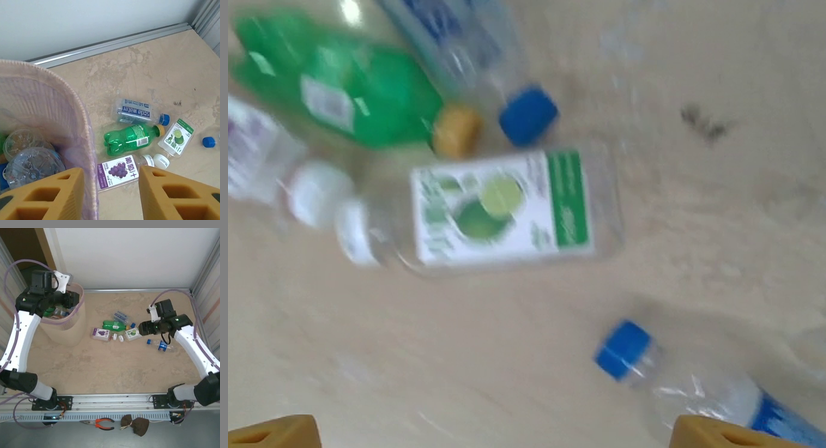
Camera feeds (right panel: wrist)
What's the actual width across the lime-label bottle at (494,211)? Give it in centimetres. 5.8
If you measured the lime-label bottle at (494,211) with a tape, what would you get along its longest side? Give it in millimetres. 155
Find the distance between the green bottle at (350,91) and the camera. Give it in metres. 0.257
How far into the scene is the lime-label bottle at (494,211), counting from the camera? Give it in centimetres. 25.5
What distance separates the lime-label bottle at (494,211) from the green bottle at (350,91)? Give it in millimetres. 103
